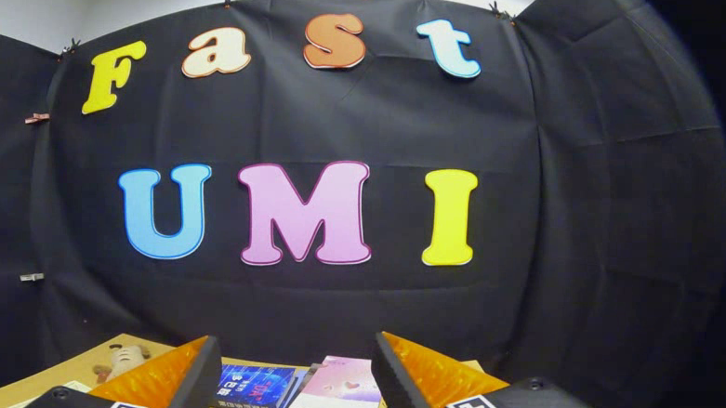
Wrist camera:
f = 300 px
Point [250, 110] vs the small plush toy at [121, 358]: is the first one farther from the camera?
A) No
B) Yes
=> B)
How far back from the lens is point [88, 382]?
A) 19.2 cm
B) 40.5 cm
=> B)
Compute the depth of point [482, 46] in camera coordinates.
A) 59.8 cm
B) 94.3 cm
=> B)
